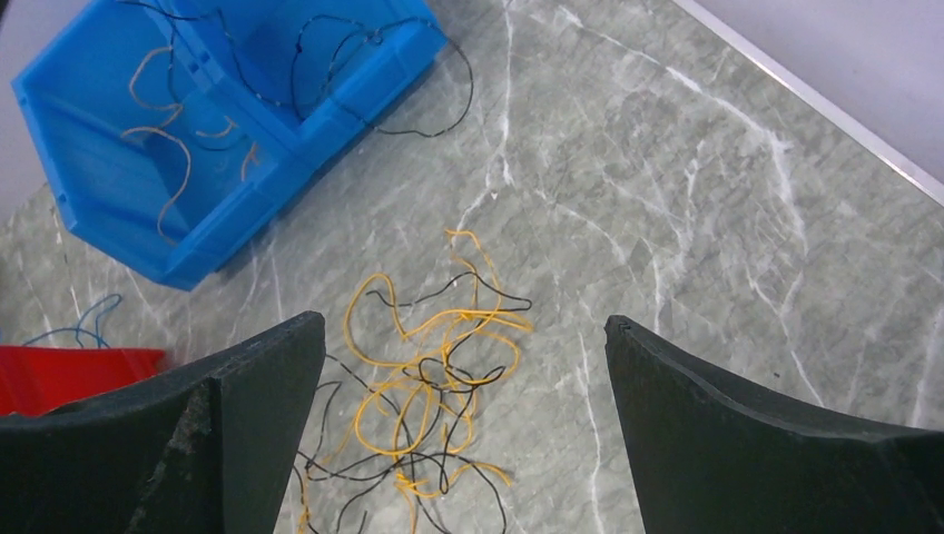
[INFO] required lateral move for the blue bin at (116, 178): left
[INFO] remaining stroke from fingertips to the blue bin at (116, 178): 0.25 metres
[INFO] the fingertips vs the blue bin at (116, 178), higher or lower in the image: lower
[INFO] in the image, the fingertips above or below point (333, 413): above
